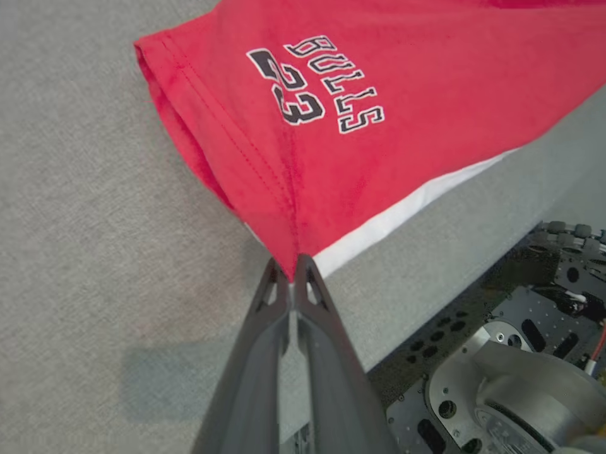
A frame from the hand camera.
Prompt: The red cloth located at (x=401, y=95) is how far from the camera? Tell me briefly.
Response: The distance from the camera to the red cloth located at (x=401, y=95) is 19.4 cm.

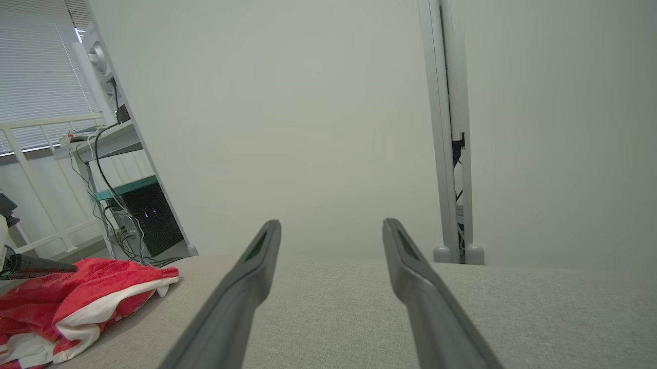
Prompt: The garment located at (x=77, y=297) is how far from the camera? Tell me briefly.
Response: The distance from the camera to the garment located at (x=77, y=297) is 33.4 cm.

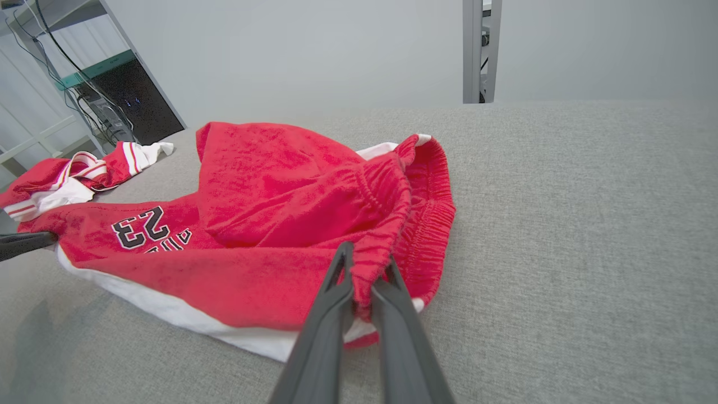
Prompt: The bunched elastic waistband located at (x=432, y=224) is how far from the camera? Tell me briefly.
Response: The distance from the camera to the bunched elastic waistband located at (x=432, y=224) is 18.3 cm.

